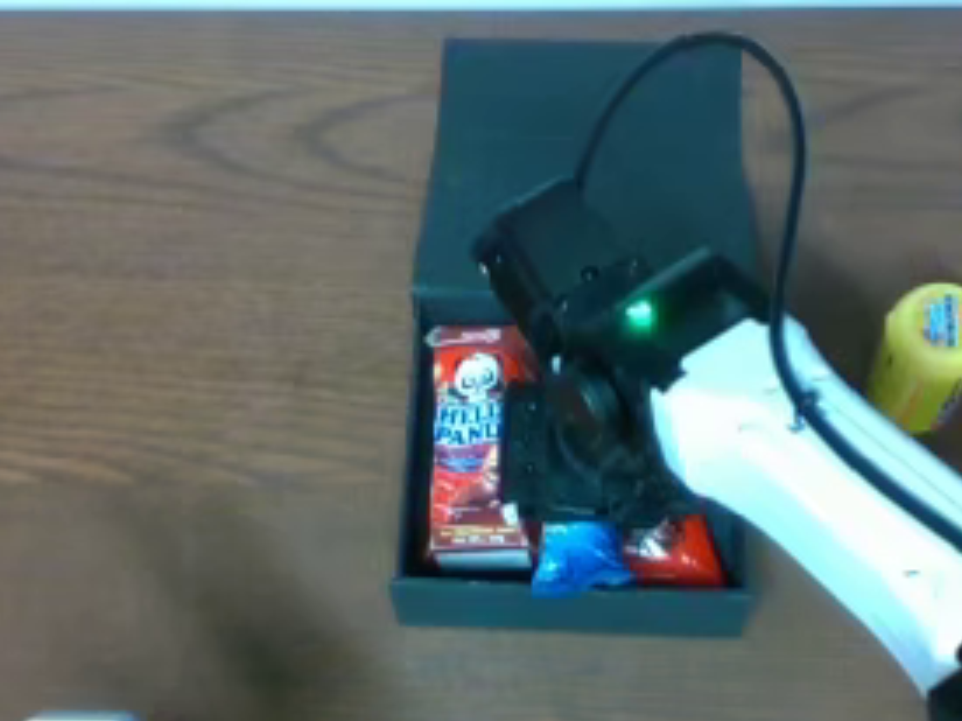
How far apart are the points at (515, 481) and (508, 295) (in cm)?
11.0
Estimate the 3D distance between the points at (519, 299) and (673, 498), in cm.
14.7
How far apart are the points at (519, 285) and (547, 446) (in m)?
0.111
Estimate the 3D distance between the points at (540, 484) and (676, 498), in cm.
7.0
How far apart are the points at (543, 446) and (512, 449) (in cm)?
1.6
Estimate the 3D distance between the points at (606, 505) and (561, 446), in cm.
4.5
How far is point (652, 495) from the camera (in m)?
0.801
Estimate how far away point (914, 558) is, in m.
0.524
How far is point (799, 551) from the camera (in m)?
0.587
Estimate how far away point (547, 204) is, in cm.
68.7
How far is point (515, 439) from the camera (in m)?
0.795
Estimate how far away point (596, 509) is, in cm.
79.6
